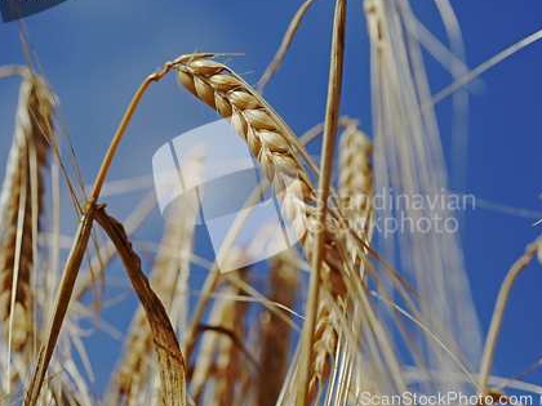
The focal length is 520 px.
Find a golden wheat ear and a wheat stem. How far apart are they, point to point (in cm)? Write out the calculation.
Golden wheat ear: pixel (169, 295), depth ≈ 16.2 cm
Wheat stem: pixel (500, 315), depth ≈ 15.4 cm
Offset in the image plane ≈ 10.1 cm
Depth offset = 16.2 - 15.4 = 0.8 cm
Straight-line distance = √(offset in the image plane² + depth offset²) = √(10.1² + 0.8²) = 10.1 cm
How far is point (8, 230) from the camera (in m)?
0.128
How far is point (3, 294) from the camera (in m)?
0.125
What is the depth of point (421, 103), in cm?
8.2
